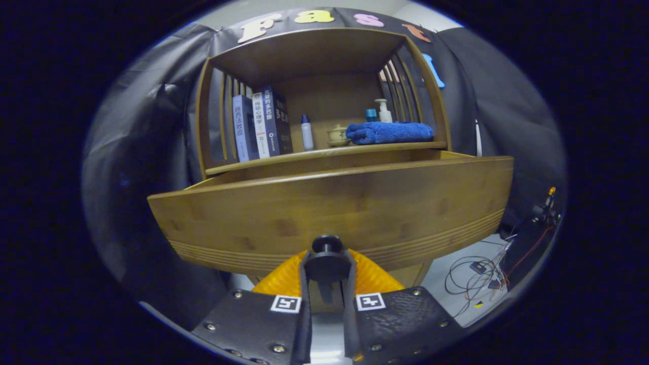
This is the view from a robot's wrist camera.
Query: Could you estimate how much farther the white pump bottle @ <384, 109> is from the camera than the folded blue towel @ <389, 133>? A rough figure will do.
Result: 0.20 meters
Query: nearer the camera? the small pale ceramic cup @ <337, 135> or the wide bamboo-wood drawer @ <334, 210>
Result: the wide bamboo-wood drawer
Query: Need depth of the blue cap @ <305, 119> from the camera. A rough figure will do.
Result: 0.50 meters
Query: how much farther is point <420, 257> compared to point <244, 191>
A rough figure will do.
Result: 0.02 meters
